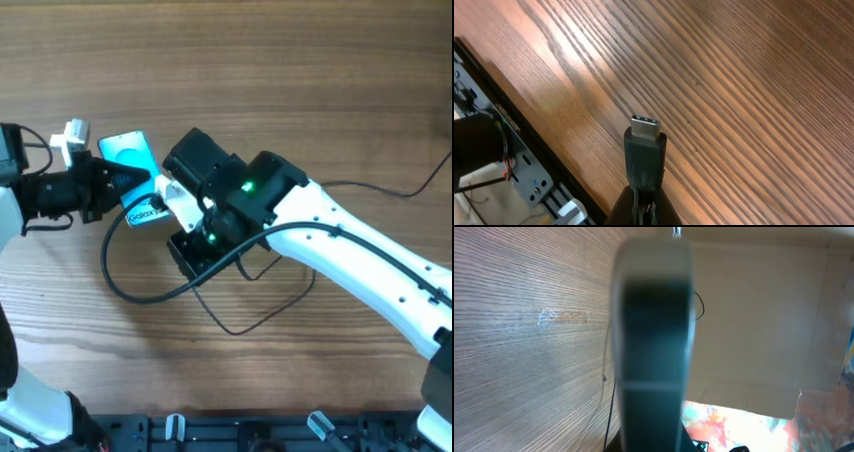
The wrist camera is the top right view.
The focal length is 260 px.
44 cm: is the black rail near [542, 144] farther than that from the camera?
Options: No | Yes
No

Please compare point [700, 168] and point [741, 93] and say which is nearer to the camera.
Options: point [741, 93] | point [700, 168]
point [741, 93]

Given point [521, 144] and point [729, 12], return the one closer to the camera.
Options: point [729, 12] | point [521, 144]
point [729, 12]

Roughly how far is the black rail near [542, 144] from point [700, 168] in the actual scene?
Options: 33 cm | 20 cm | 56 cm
20 cm

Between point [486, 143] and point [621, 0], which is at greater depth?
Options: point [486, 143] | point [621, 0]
point [486, 143]

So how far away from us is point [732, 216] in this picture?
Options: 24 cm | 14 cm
24 cm

